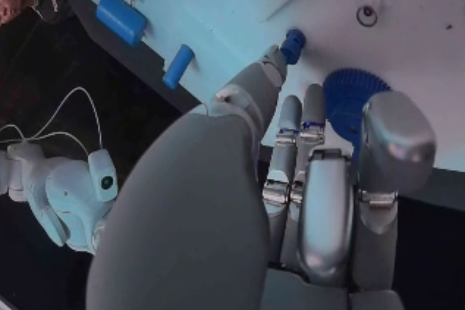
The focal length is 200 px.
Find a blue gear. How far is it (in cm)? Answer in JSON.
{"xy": [355, 105], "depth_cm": 11.6}
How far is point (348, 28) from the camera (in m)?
0.093
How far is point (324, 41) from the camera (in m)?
0.110
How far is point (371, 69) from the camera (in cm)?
10.3
